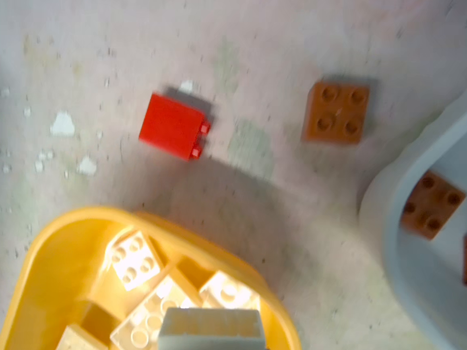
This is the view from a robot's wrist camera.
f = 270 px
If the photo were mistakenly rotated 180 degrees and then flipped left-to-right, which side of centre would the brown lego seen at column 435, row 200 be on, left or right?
Right.
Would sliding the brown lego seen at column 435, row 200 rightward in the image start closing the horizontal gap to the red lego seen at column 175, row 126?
No.
